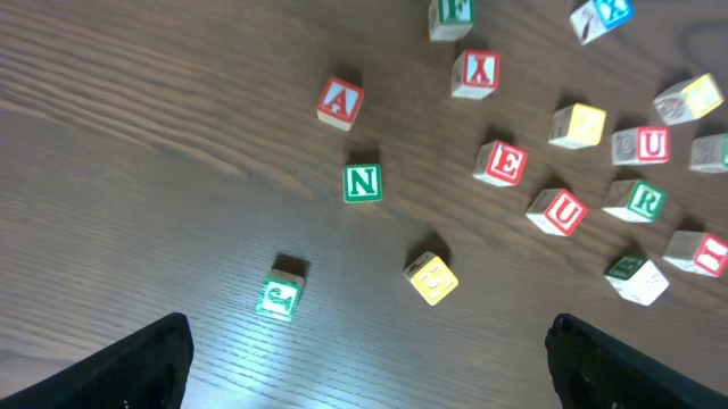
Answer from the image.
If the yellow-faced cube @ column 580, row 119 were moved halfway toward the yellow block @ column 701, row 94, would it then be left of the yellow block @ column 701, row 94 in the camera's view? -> yes
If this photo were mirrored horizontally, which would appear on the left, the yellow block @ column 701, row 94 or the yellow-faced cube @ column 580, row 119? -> the yellow block
